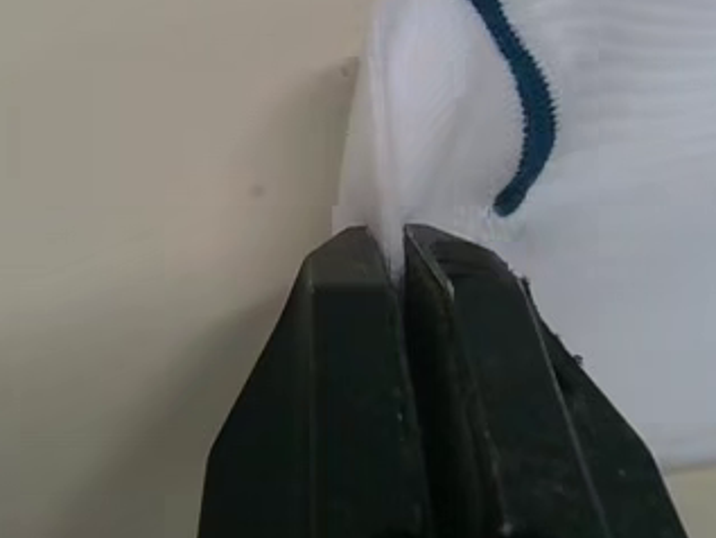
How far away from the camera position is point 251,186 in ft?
0.385

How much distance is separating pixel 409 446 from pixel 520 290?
0.020 m

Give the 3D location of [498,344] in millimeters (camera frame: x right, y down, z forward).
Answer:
(11, 6, 72)

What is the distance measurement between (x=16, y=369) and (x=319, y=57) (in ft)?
0.204

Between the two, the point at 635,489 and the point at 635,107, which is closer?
the point at 635,489

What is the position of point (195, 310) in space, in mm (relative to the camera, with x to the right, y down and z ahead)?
(-20, 5, 108)

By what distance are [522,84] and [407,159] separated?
0.024m

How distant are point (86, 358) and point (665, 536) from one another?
65 millimetres

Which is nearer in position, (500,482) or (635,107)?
(500,482)

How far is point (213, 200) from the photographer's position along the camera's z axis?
115mm

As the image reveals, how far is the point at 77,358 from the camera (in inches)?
3.98

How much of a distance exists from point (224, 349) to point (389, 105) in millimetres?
35

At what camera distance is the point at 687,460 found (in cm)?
12.7

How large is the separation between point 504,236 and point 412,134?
0.080ft

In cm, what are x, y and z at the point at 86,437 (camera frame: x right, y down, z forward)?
(-2.9, 1.8, 9.8)

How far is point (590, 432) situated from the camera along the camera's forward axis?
68 mm

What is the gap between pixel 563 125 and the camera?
12.6 centimetres

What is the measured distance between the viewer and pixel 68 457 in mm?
96

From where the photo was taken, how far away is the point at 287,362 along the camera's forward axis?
0.233 feet

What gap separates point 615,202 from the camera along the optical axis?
0.132 metres
